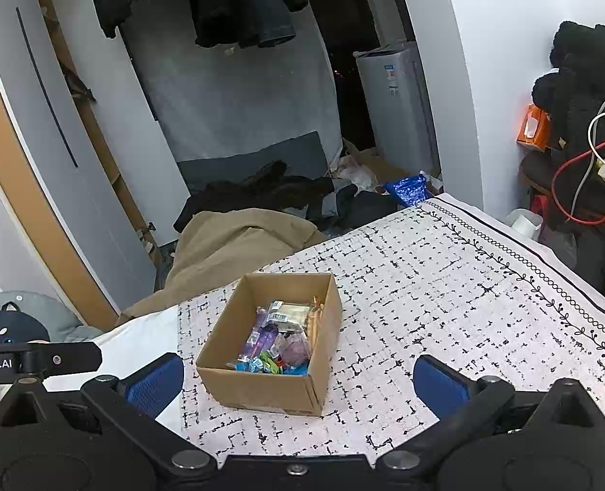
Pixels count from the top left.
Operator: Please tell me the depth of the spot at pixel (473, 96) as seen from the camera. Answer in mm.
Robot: 898
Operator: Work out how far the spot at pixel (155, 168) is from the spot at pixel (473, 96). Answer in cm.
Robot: 165
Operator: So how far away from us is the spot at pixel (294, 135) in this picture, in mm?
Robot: 2149
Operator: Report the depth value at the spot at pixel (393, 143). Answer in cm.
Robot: 172
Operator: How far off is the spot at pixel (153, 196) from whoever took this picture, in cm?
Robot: 195
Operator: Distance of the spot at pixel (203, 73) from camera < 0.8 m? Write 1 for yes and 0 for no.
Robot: 0
